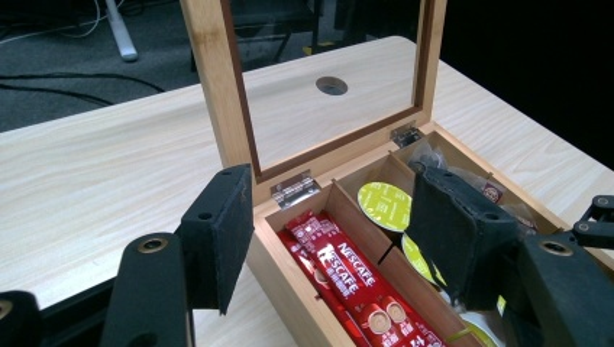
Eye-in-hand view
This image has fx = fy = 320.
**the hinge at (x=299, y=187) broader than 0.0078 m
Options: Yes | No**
Yes

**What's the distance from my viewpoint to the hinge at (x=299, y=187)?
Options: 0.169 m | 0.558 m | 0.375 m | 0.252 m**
0.252 m

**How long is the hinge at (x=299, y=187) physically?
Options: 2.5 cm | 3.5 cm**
3.5 cm

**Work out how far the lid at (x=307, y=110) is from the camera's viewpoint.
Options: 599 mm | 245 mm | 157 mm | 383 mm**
245 mm

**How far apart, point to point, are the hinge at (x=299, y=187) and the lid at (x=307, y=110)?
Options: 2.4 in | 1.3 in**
2.4 in

